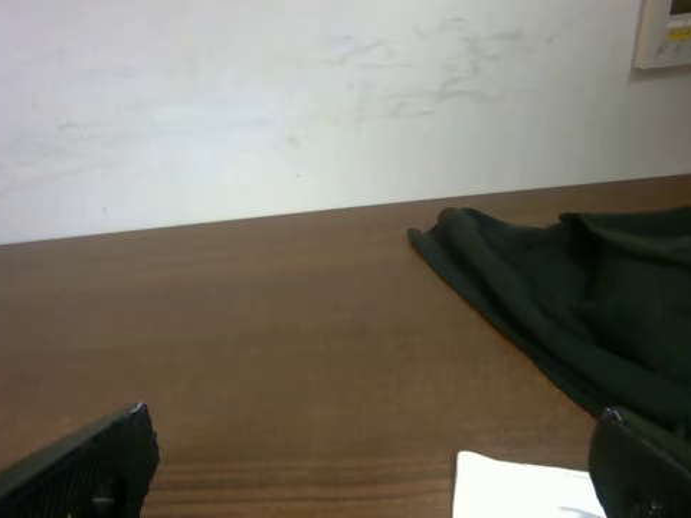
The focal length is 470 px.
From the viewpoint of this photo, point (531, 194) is 613 millimeters away.
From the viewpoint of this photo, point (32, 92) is 575 millimeters away.
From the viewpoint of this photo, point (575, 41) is 543 millimeters away.
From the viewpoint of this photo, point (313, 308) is 440 millimeters away.
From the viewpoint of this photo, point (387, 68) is 558 millimeters away.
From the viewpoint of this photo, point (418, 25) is 537 millimeters away.
